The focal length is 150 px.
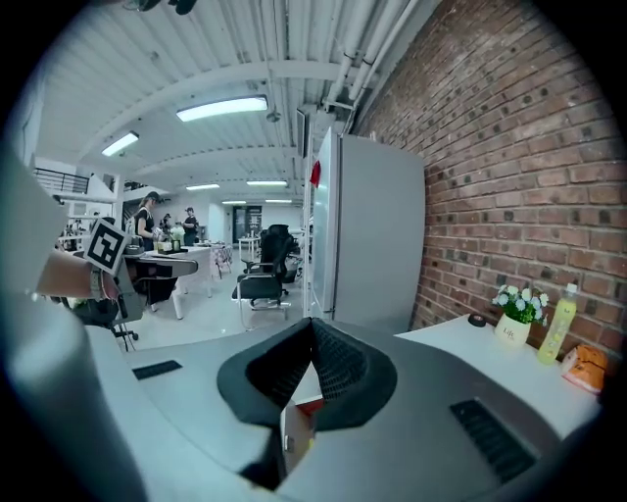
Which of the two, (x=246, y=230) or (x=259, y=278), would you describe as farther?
(x=246, y=230)

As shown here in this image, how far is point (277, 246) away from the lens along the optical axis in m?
1.833

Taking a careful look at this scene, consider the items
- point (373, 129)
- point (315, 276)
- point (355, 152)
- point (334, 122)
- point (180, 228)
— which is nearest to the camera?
point (355, 152)

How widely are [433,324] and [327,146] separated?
1074 mm

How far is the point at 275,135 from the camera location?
7.867ft

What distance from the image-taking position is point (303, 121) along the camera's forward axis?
65.33 inches

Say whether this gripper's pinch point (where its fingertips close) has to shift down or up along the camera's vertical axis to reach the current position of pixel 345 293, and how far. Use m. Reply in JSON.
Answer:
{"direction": "down", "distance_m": 0.160}

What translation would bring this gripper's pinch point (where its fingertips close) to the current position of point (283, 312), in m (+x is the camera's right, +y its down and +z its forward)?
(-0.382, 0.800, 1.725)

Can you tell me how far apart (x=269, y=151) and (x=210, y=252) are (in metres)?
2.420

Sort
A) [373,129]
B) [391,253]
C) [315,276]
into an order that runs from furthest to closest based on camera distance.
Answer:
[373,129], [315,276], [391,253]

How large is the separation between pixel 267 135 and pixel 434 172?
2.898 m

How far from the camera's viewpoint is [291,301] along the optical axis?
7.059 ft

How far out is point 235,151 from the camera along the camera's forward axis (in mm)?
2757

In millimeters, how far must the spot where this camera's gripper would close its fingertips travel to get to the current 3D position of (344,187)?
604

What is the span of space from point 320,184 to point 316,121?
164.4 cm

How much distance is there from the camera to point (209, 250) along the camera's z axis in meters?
1.953

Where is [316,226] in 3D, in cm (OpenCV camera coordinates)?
(2.2, -12.4, 88.9)

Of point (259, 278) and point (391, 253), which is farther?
point (259, 278)

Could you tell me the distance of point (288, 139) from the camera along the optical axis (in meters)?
2.548

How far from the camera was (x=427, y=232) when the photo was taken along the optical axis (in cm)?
73.0

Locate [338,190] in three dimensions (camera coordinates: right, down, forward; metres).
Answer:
(0.107, -0.241, 0.602)

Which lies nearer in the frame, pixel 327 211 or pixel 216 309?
pixel 327 211

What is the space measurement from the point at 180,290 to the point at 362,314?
6.121 ft

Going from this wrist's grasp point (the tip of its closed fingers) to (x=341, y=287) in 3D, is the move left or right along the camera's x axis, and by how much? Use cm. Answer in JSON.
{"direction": "right", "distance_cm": 13.4}

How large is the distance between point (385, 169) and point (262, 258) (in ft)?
5.428

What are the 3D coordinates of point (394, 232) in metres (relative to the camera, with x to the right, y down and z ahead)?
(0.390, -0.070, 0.658)

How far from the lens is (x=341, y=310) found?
66.2 centimetres
